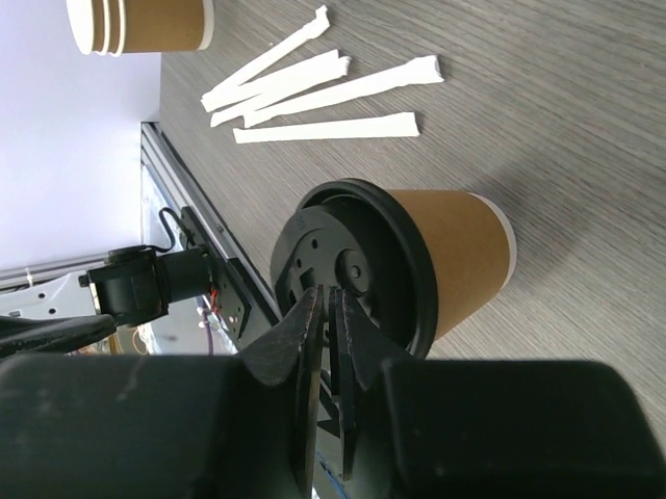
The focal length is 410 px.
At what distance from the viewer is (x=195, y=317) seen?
0.649 m

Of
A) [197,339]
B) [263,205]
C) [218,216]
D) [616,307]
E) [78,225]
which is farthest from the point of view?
[78,225]

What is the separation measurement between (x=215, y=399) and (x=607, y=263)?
0.190 m

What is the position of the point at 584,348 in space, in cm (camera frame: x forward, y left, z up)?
(19.1, -11.8, -4.7)

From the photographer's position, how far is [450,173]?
0.231 meters

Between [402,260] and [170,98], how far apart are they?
1.719 ft

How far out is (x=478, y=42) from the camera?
20.2cm

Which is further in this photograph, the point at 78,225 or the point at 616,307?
the point at 78,225

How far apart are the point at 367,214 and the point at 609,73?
0.375 feet

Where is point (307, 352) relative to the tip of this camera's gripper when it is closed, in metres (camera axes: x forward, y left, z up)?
(-0.054, 0.004, -0.006)

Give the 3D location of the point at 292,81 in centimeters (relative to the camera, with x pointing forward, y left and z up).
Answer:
(32.3, 3.3, 13.3)

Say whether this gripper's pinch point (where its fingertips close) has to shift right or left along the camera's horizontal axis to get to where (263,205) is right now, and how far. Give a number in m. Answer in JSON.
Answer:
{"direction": "left", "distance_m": 0.068}

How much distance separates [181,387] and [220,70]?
45.2 centimetres

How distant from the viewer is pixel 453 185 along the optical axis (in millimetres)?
230

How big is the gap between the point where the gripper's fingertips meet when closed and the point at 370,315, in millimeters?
17

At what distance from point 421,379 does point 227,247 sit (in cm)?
49.2

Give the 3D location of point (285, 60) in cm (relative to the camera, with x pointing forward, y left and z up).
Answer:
(33.0, 4.0, 15.3)

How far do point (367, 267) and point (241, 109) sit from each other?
0.309 meters

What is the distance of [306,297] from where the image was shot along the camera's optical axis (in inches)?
5.13

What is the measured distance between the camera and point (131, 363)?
1.37 inches

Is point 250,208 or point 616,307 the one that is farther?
point 250,208

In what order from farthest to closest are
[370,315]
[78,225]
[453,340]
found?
[78,225] > [453,340] > [370,315]

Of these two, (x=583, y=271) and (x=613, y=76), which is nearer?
(x=613, y=76)

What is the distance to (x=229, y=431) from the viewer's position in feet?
0.134

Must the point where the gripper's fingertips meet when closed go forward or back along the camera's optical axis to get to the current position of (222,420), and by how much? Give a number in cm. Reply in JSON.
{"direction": "back", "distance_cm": 11.0}

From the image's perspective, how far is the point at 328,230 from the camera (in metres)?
0.159

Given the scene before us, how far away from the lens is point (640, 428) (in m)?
0.031
